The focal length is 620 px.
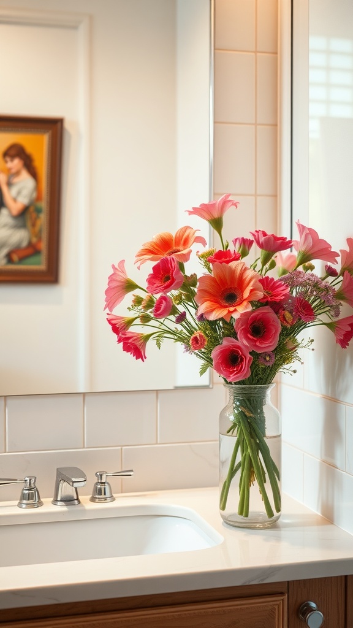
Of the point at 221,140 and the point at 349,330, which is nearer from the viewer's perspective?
the point at 349,330

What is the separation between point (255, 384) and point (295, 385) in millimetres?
266

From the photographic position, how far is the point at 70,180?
1.33 metres

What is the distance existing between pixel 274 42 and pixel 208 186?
1.23ft

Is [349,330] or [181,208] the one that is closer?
[349,330]

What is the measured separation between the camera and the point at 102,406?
52.4 inches

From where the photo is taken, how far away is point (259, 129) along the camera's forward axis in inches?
55.8

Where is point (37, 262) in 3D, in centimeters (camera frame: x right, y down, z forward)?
(-30, -11, 131)

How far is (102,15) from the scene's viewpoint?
1335 millimetres

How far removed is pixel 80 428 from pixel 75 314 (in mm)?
247

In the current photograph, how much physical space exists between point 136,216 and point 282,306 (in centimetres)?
47

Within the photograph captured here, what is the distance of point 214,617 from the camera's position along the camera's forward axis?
946mm

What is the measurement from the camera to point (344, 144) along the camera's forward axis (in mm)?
1111

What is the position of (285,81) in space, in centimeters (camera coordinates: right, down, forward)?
(24, -52, 138)

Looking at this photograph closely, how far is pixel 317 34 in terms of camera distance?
122cm

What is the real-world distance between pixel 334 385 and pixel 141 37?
860mm

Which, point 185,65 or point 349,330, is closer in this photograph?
point 349,330

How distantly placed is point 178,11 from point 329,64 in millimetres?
403

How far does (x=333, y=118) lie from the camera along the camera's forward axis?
1154 mm

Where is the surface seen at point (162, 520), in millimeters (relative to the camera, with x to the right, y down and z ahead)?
(-28, 422, 1260)

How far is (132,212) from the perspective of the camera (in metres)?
1.37
